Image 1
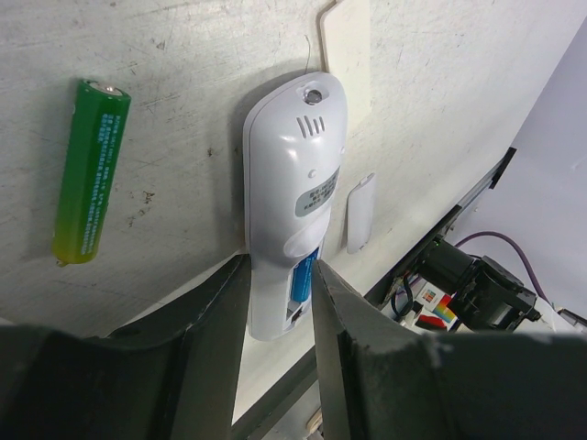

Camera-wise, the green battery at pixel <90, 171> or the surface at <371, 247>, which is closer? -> the green battery at pixel <90, 171>
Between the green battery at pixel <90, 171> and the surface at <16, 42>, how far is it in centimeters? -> about 2.6cm
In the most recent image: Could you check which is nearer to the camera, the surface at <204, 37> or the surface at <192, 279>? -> the surface at <204, 37>
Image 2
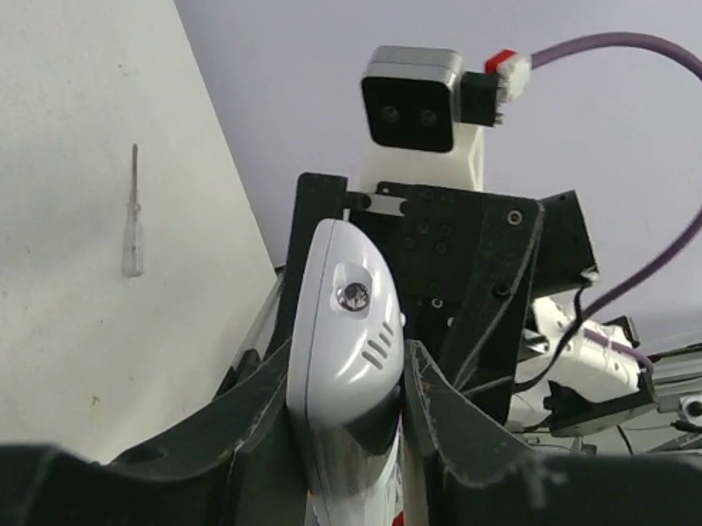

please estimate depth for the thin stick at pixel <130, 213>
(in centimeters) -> about 50.5cm
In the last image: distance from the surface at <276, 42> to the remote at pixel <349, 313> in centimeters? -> about 68.7cm
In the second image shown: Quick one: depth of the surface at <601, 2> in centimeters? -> about 65.8cm
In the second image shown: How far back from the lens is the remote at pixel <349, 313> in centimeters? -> about 10.7cm
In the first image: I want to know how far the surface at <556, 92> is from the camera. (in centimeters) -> about 56.5cm
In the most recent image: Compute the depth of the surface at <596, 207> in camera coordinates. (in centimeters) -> about 76.5cm
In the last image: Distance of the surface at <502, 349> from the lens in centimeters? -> about 23.5cm
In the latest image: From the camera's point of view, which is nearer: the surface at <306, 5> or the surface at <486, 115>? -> the surface at <486, 115>
